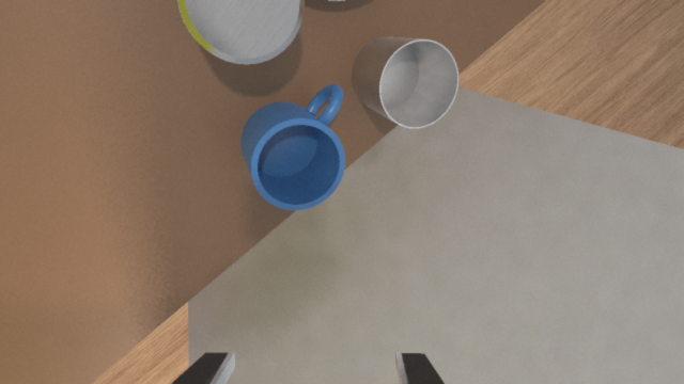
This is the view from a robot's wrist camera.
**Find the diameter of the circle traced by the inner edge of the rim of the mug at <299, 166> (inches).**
2.6

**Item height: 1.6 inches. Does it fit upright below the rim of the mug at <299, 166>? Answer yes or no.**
Yes.

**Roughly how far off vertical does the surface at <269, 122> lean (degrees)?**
0

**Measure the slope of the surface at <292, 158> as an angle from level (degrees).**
0

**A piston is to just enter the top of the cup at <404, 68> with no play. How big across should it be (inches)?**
2.7

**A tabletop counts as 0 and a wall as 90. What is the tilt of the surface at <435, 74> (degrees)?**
89

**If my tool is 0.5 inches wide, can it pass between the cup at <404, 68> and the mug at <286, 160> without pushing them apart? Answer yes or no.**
Yes.

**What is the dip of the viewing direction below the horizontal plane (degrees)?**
62

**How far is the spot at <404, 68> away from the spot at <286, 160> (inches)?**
5.5

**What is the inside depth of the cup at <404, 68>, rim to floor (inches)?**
2.6

